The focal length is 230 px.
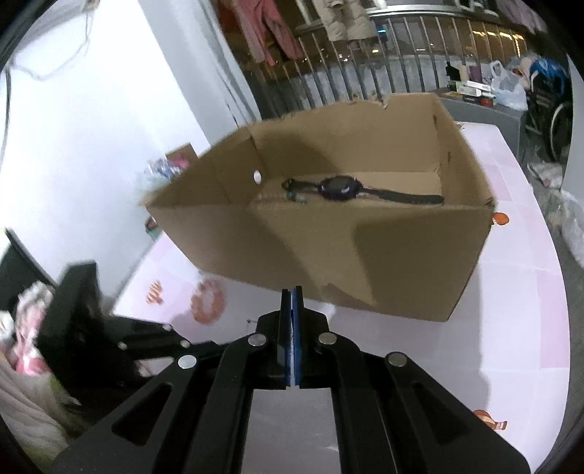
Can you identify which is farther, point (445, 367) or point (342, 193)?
point (342, 193)

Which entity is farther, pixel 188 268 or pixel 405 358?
pixel 188 268

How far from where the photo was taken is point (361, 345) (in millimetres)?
150

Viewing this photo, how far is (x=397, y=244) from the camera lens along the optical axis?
9.8cm

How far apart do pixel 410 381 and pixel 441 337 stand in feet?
0.354

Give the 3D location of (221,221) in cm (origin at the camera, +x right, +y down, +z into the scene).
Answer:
(-4.7, -1.4, 15.1)

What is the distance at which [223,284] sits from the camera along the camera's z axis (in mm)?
251

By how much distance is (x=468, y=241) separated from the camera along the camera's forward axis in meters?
0.076

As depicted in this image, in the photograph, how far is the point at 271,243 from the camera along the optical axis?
146 mm

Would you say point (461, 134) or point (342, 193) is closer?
point (461, 134)

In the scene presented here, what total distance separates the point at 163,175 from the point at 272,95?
1.592 meters

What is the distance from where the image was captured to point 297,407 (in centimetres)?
13.2

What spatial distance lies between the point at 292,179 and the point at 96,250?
1.536m

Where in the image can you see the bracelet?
(292,196)

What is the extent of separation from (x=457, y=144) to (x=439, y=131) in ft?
0.366

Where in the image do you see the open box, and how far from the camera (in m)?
(365, 263), 0.120 m

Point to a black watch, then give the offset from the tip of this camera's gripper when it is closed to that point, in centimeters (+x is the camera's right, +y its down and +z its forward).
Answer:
[341,188], offset (6.5, -10.3, 14.4)

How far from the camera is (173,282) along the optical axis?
0.292 meters

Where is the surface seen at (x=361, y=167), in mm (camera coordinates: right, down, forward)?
(105, -107, 301)

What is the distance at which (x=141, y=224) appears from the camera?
1.381 m
